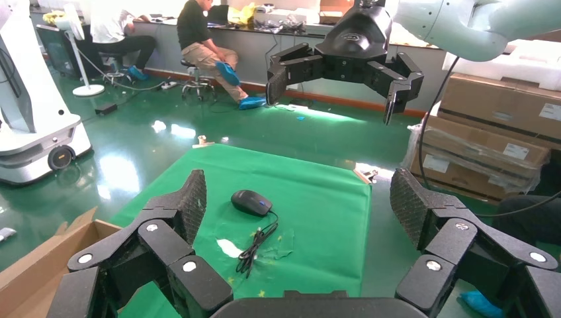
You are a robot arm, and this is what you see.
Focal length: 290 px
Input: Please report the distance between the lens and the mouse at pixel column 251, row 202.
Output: Its depth is about 72 cm.
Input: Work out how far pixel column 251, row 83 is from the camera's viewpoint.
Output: Depth: 375 cm.
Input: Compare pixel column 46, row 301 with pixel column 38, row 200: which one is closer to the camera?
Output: Pixel column 46, row 301 is the nearer one.
